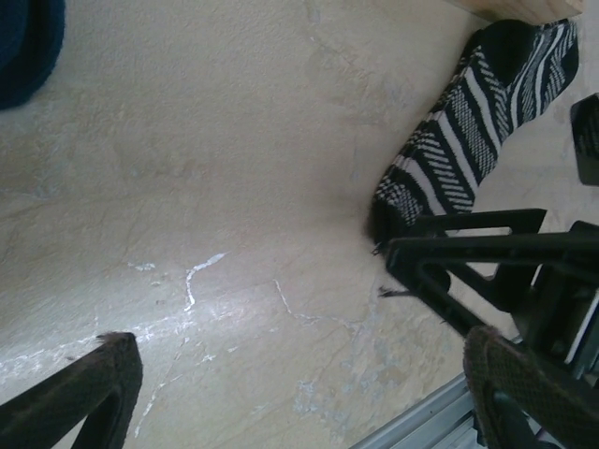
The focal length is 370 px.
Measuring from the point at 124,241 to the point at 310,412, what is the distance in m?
0.147

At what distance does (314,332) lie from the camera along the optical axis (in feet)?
0.680

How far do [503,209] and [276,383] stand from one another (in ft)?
0.875

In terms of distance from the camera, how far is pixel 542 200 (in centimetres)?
39.4

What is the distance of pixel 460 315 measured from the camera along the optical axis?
5.78 inches

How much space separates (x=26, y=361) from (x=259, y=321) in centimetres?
9.5

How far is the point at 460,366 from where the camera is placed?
321mm

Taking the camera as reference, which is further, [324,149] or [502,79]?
[502,79]

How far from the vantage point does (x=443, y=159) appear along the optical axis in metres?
0.251

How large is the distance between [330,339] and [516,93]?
0.252 meters

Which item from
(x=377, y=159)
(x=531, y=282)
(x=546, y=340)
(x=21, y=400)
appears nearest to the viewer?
(x=21, y=400)

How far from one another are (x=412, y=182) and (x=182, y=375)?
17.1 centimetres

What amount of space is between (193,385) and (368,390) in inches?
5.10

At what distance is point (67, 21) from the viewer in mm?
121

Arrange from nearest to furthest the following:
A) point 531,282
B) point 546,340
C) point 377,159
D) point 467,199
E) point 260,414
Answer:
point 546,340 → point 531,282 → point 260,414 → point 377,159 → point 467,199

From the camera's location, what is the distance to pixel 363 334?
23.4cm

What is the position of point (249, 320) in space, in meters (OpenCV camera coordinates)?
(-0.023, 0.048, 0.179)

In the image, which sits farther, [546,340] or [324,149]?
[324,149]

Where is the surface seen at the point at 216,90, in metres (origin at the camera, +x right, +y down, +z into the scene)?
(-0.034, -0.057, 0.156)

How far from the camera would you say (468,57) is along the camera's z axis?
0.261m

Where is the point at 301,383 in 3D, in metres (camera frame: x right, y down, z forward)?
(0.003, 0.092, 0.206)

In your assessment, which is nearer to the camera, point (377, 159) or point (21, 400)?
point (21, 400)

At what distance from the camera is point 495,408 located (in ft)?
0.263
